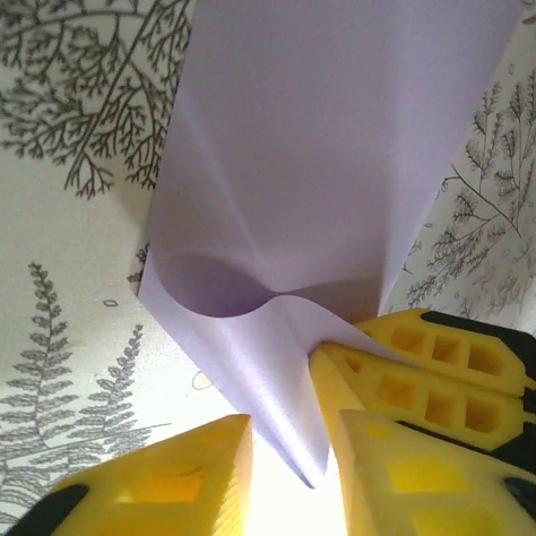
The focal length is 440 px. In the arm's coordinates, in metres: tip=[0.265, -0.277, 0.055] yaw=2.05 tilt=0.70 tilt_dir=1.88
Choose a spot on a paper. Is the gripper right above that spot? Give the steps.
Paper: at (322, 113)
Where the gripper would land: (205, 345)
Gap right in the picture ≈ 0.040 m
Gap up in the picture ≈ 0.053 m
Picture right, in the arm's axes = (cos(yaw), sin(yaw)) = (cos(2.05), sin(2.05)) = (-0.461, 0.887)
Picture up, in the arm's axes = (-sin(yaw), cos(yaw)) = (-0.887, -0.461)
Move = gap right · picture right + gap up · picture up = 0.040 · (-0.461, 0.887) + 0.053 · (-0.887, -0.461) = (-0.065, 0.011) m
Goal = tip + move = (0.265, -0.277) + (-0.065, 0.011) = (0.200, -0.266) m
Length of the move = √((-0.065)² + 0.011²) = 0.066 m
Lined up (within 0.02 m)? 0.066 ≥ 0.02, so no
